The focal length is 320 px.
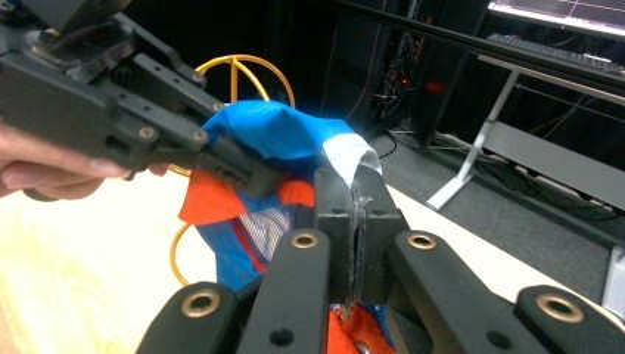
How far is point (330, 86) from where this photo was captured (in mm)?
1686

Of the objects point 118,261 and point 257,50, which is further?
point 257,50

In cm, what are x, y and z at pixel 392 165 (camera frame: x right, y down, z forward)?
(46.3, -6.1, 183.3)

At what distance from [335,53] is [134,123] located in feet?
5.205

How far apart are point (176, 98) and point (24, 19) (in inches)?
2.42

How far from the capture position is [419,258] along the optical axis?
0.065 m

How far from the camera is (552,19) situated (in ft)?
4.053

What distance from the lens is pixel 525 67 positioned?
93.6cm

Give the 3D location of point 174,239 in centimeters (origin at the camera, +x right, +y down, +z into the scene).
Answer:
(-18.1, 8.3, 42.2)

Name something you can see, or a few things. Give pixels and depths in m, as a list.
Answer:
- blue cloth [273,129]: 0.132 m

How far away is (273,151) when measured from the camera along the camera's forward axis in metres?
0.145

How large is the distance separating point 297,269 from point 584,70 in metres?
1.131

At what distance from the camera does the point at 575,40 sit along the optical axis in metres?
1.301

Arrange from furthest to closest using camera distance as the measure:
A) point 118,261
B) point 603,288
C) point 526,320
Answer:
point 603,288 > point 118,261 > point 526,320

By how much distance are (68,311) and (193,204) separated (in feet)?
0.912

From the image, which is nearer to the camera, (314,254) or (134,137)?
(314,254)

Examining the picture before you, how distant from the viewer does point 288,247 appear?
0.229 ft

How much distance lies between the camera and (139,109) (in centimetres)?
13.4
